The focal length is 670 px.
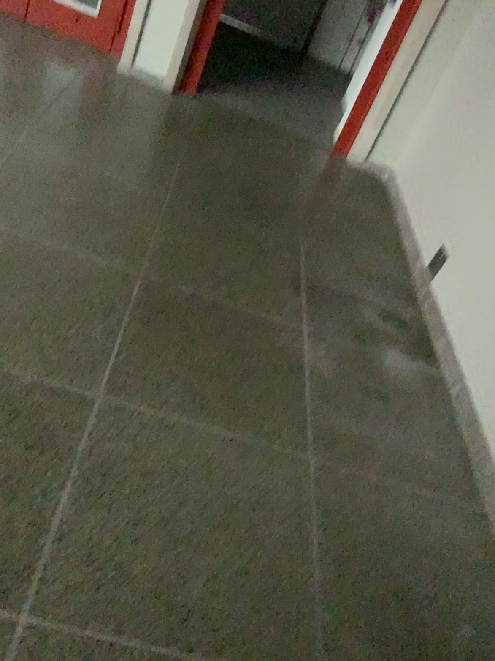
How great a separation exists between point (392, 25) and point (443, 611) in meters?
3.39

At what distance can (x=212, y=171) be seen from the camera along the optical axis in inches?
135

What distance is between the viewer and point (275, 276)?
2.84 meters

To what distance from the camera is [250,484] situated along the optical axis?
1.90 meters

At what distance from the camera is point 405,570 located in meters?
1.86

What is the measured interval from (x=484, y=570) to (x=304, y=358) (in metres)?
0.92

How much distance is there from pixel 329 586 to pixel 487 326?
52.4 inches

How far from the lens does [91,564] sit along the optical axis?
5.09 feet

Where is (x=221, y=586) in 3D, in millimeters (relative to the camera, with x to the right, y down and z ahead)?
(-62, 616, 1629)

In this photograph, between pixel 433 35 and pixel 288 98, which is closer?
pixel 433 35

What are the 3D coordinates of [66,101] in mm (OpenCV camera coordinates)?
(-936, -1181, 3453)

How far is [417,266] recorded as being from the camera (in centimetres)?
340

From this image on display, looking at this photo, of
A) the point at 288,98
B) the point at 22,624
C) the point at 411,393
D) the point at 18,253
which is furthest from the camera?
the point at 288,98

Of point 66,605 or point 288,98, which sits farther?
point 288,98

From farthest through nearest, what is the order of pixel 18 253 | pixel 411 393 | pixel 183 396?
1. pixel 411 393
2. pixel 18 253
3. pixel 183 396

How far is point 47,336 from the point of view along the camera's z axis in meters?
2.07

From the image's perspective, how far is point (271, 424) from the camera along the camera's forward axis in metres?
2.13

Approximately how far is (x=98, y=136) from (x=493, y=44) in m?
2.07

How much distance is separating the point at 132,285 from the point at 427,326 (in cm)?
132

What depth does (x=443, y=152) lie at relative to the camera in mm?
3628

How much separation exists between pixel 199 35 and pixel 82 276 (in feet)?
7.61

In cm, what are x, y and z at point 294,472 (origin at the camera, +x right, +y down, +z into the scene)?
(14, 42, 200)

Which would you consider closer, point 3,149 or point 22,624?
point 22,624
